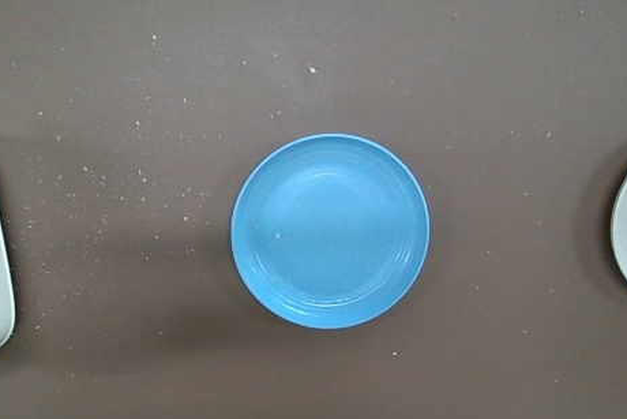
Quick one: is the blue plate under 30 centimeters wide? Answer yes or no.
Answer: yes
Estimate the distance from the camera to the blue plate.
Answer: about 54.0 centimeters
